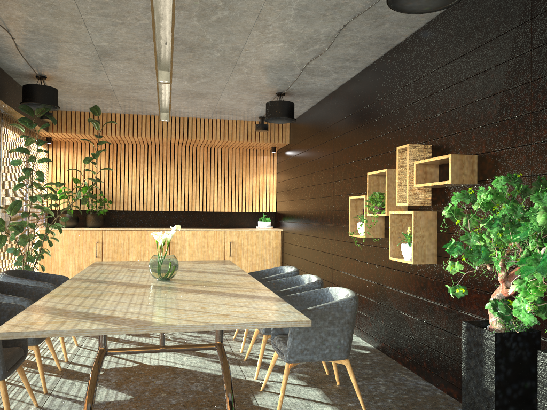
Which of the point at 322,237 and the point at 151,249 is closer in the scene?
the point at 322,237

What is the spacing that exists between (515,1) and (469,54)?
58cm

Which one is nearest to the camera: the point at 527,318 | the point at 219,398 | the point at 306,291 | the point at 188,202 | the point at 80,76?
the point at 527,318

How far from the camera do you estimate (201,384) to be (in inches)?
173

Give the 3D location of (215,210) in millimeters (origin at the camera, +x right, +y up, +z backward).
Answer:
(-1295, -113, -10584)

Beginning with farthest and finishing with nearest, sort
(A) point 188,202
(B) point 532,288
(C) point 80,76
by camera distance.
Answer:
(A) point 188,202
(C) point 80,76
(B) point 532,288

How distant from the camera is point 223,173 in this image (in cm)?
1064

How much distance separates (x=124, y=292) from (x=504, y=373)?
9.37 ft

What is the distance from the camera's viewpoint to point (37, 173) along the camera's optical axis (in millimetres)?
7285

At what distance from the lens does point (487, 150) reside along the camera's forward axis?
12.3 ft

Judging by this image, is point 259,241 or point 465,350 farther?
point 259,241

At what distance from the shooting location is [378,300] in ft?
18.4

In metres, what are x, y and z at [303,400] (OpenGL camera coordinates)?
(0.25, -1.67, -4.06)

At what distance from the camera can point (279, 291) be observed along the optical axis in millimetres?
4595

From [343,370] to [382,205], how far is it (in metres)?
1.76

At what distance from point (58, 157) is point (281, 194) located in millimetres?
4760

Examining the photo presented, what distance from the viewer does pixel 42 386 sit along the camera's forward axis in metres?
4.15

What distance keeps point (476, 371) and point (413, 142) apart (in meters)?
2.52

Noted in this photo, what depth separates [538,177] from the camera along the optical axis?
2.45 metres

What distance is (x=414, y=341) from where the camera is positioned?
4.80m

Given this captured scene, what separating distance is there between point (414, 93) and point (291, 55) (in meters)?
1.60

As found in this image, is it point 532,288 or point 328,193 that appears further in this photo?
point 328,193

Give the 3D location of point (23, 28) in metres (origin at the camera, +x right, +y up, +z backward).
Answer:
(-2.60, 1.84, -4.92)
